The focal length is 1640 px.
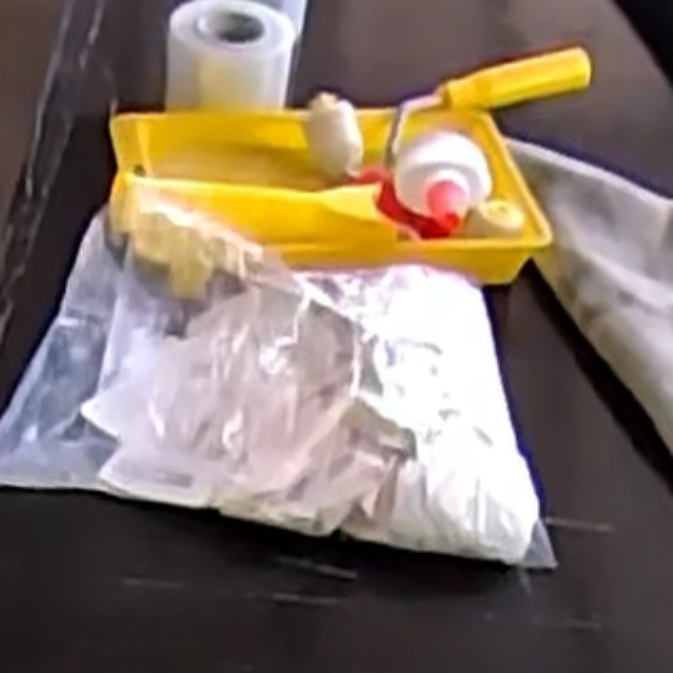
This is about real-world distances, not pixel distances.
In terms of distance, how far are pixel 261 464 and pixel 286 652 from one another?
7.7 cm

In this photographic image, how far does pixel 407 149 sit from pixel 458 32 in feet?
0.61

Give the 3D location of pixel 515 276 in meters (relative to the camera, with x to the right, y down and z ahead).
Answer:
(0.084, -0.028, 0.781)

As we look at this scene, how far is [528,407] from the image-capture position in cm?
79.1

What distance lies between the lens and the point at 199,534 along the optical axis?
0.66m

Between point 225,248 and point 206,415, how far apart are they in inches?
2.74

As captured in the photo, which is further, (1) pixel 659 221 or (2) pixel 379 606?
(1) pixel 659 221

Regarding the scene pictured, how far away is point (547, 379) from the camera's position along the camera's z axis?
2.597 ft

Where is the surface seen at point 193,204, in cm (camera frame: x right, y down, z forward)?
(-6.2, -5.7, 71.1)

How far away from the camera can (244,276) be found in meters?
0.69

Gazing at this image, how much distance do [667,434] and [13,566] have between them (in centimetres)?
28.6

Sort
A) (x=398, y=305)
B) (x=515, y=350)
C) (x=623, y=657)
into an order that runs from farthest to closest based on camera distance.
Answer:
(x=515, y=350) > (x=398, y=305) > (x=623, y=657)

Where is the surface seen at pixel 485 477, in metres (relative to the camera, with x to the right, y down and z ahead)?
(0.059, 0.056, 0.649)

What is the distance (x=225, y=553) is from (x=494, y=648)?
0.369 ft

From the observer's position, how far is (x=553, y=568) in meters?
0.65

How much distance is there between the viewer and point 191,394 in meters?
0.68

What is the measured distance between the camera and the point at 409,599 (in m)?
0.65

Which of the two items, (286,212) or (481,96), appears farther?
(481,96)

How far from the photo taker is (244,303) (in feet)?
2.36

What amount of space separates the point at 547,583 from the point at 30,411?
0.22 meters

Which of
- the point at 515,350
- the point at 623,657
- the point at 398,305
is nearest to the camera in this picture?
the point at 623,657

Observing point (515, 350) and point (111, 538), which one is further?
point (515, 350)

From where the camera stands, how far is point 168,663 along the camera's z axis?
60.7 cm
